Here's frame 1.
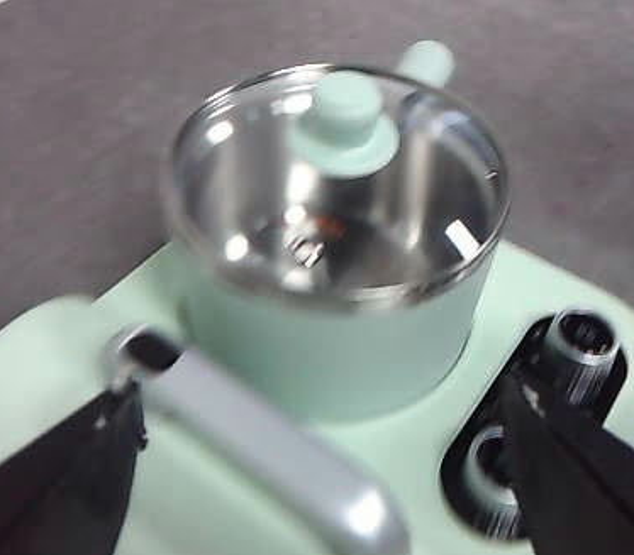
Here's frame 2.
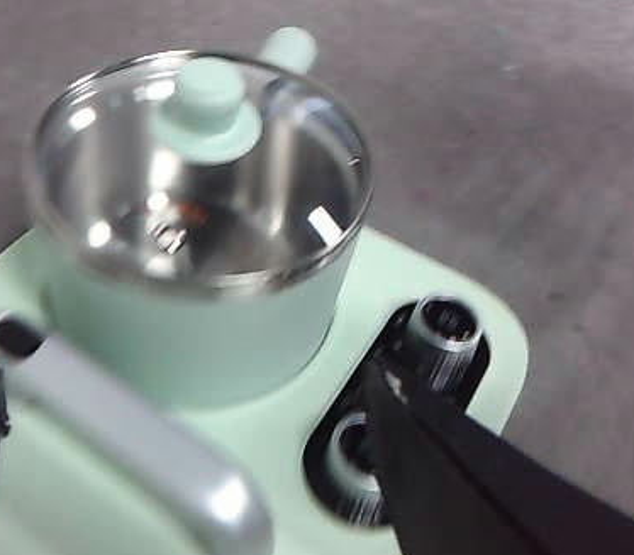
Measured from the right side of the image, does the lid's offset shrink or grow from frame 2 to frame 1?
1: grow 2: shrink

2

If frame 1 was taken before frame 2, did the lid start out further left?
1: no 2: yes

1

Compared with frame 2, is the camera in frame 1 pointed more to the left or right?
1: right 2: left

2

